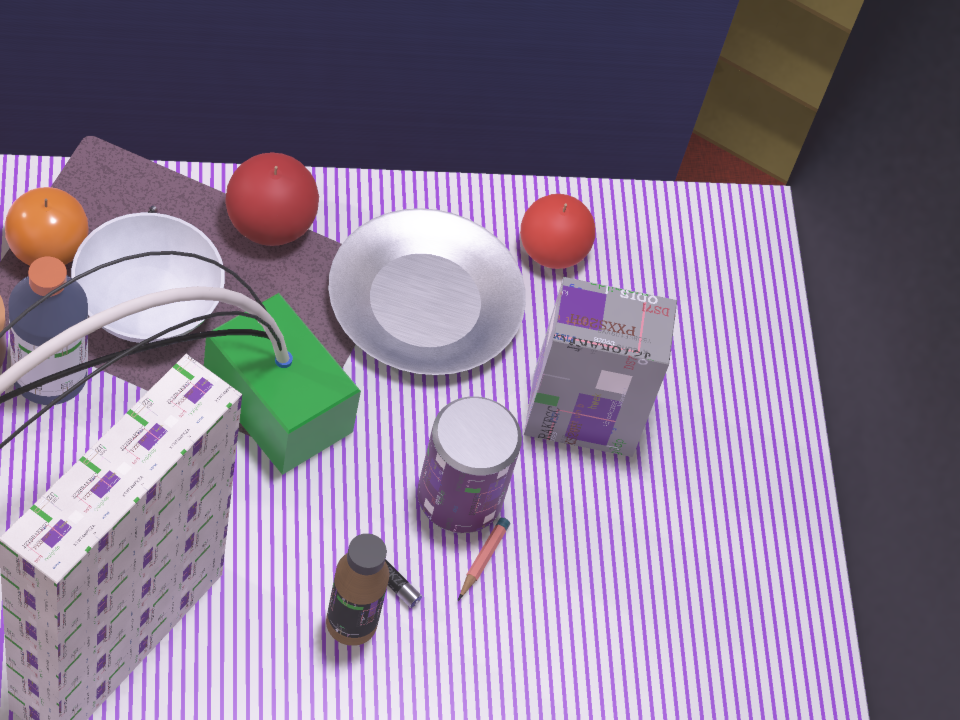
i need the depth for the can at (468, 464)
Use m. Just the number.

1.94

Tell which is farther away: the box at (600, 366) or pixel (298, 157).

pixel (298, 157)

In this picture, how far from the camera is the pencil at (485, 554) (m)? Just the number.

2.01

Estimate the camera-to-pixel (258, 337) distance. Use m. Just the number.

2.01

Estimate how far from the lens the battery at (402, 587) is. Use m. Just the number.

1.98

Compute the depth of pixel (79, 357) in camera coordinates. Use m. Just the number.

2.00

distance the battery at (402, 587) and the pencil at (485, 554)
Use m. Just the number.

0.08

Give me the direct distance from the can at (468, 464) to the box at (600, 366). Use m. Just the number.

0.14

